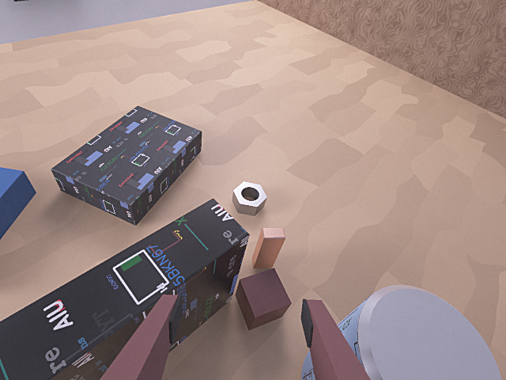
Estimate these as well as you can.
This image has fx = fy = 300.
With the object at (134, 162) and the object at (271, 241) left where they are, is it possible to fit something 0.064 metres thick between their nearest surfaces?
Yes
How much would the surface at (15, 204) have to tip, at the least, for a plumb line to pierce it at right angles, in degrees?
90
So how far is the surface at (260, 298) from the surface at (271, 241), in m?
0.045
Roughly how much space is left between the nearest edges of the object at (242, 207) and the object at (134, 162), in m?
0.068
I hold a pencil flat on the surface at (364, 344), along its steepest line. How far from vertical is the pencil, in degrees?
45
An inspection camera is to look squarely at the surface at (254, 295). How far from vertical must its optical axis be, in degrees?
0
